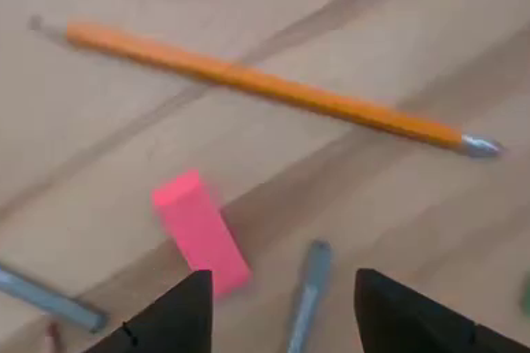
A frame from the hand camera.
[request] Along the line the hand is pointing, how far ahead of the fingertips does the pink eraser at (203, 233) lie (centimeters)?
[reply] 7.3cm forward.
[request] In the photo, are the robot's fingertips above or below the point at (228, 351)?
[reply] In the photo, the robot's fingertips are above the point at (228, 351).
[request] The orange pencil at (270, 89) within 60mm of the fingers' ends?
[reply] no
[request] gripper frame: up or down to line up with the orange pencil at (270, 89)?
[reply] It's up.
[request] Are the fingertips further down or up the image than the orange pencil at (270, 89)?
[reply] The fingertips are further down in the image.
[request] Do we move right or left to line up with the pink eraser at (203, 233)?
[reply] Left, I think.
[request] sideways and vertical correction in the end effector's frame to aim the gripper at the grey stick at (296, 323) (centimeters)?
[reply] Move the gripper 1.1cm right and 5.4cm down.
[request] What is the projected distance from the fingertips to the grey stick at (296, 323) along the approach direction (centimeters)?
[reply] I'd say 6.7cm.
